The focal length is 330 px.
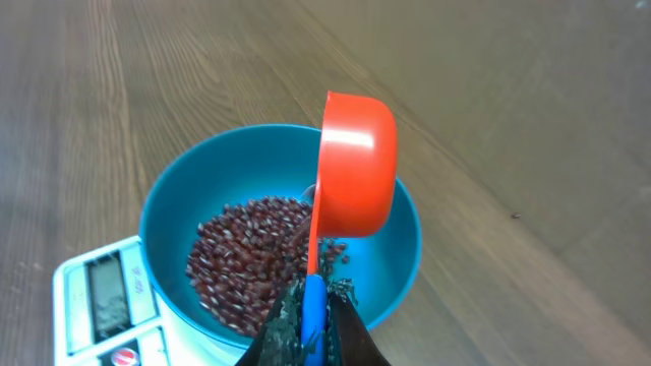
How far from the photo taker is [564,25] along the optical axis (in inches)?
11.77

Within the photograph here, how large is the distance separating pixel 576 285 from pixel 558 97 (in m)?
0.189

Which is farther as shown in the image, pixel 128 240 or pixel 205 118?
pixel 205 118

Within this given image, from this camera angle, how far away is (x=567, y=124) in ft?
1.034

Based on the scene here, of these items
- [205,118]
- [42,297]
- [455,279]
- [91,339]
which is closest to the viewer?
[91,339]

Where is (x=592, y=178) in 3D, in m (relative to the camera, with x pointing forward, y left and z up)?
(0.306, -0.252, 0.003)

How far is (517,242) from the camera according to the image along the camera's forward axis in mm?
356

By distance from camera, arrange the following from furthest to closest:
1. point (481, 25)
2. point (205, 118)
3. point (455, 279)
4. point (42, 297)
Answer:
1. point (205, 118)
2. point (481, 25)
3. point (455, 279)
4. point (42, 297)

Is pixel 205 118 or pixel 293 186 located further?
pixel 205 118

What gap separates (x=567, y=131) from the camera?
317mm

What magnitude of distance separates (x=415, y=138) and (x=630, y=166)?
230 millimetres

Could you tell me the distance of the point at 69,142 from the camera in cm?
35.1

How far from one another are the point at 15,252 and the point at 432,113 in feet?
1.567

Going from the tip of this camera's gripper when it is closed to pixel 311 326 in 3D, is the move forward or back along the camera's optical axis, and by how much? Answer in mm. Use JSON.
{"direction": "back", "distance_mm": 23}

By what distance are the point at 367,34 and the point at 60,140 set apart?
1.523ft

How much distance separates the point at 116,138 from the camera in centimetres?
36.7

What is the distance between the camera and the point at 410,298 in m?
0.290

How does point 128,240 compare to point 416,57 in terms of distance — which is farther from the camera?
point 416,57

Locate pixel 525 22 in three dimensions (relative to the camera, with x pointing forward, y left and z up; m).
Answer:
(0.329, -0.203, 0.159)

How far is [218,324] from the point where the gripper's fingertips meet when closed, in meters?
0.133

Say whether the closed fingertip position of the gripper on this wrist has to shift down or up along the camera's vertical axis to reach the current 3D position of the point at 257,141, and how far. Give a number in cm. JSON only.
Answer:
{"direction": "up", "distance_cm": 6.6}

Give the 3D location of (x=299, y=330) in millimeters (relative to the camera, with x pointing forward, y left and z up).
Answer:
(68, 5, -31)

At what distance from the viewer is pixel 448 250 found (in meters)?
0.334

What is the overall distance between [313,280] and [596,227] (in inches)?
13.81

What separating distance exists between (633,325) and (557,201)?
4.96 inches

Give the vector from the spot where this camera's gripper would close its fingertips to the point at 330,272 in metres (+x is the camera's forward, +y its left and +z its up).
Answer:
(0.153, -0.006, -0.034)

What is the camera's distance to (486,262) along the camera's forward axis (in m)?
0.331
